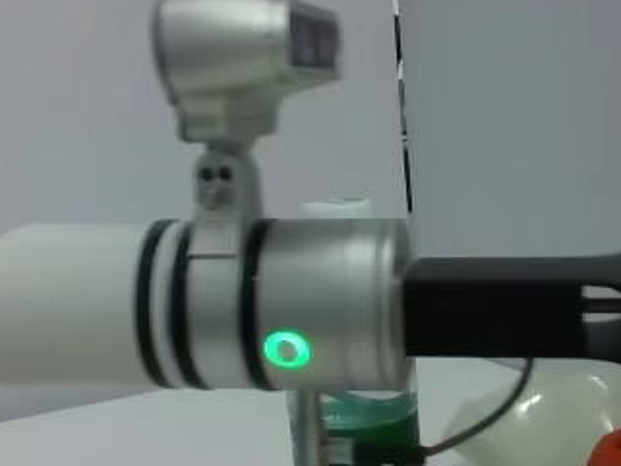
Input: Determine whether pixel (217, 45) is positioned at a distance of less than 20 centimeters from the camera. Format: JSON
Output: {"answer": false}
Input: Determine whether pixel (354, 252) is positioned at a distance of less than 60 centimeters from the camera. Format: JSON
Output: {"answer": true}
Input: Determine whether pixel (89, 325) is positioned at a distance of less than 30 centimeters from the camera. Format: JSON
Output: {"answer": false}
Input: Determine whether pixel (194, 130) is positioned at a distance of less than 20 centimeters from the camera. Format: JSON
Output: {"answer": false}
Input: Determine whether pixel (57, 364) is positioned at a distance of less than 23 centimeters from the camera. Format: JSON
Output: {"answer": false}
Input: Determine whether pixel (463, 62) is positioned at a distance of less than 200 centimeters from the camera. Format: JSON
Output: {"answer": true}
